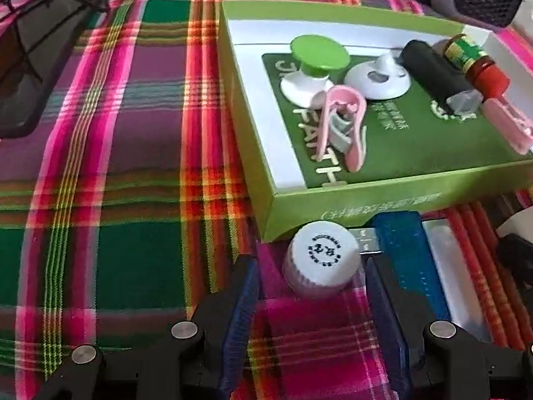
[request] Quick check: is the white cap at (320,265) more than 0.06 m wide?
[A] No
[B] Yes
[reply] A
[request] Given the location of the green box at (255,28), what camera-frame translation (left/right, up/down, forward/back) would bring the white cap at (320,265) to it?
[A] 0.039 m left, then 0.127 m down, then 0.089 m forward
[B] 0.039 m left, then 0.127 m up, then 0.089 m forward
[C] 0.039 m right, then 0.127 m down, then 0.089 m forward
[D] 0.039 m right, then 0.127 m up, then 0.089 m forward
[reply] B
